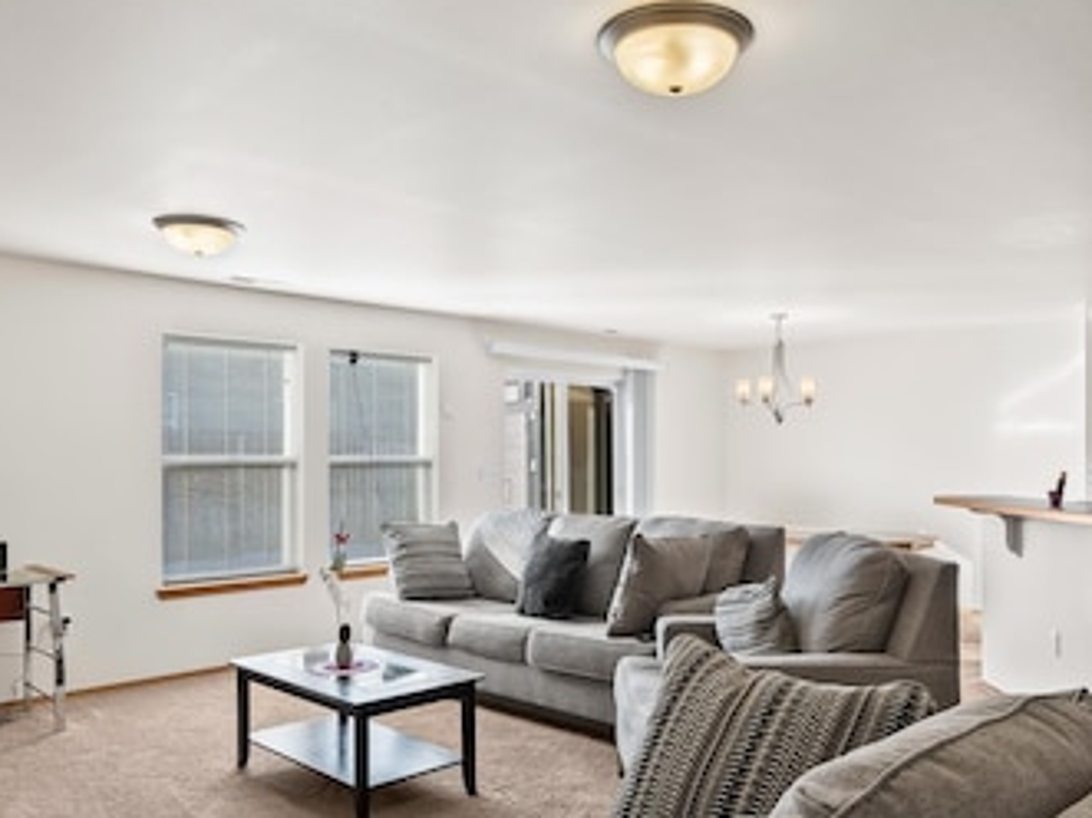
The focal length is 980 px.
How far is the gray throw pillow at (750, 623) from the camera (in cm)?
363.4
